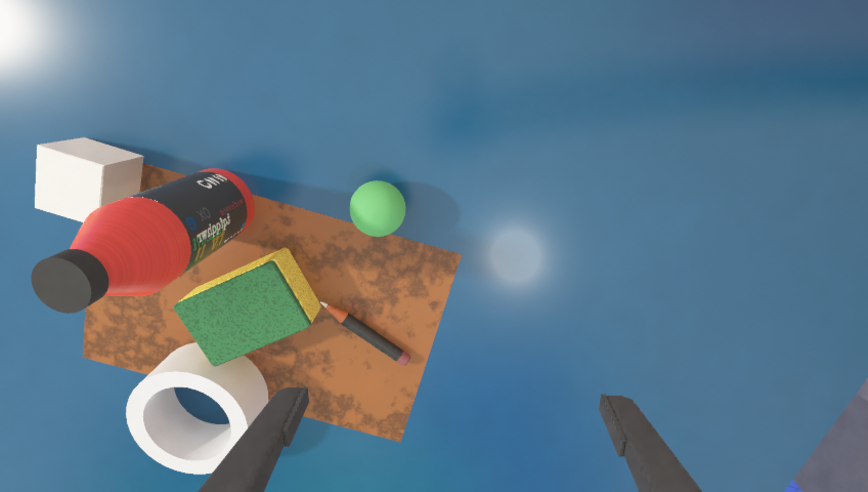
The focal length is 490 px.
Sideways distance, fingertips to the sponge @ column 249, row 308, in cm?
Left by 16.2 centimetres
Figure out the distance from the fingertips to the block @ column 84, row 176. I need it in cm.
36.0 centimetres
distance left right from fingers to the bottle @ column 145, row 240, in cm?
Left by 17.3 centimetres
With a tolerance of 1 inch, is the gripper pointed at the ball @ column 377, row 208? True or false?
False
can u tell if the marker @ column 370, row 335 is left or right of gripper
Left
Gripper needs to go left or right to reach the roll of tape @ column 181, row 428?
Left
